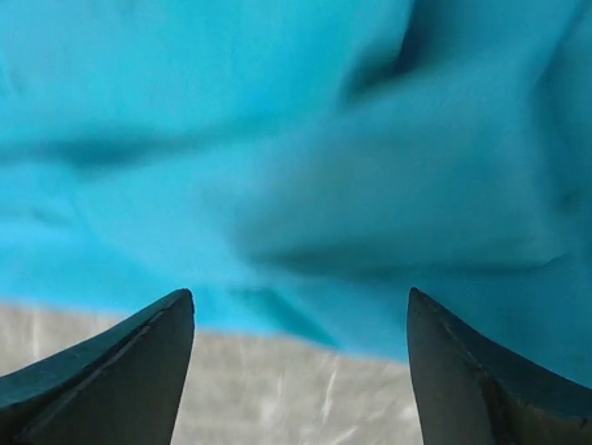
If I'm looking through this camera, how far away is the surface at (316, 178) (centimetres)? 16.6 centimetres
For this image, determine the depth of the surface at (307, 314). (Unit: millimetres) 200 millimetres
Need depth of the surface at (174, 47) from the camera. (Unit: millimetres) 173 millimetres
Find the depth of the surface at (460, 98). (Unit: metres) 0.142 metres
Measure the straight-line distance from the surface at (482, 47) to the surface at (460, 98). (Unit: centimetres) 1.4 centimetres
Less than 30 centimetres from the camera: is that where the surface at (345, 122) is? Yes
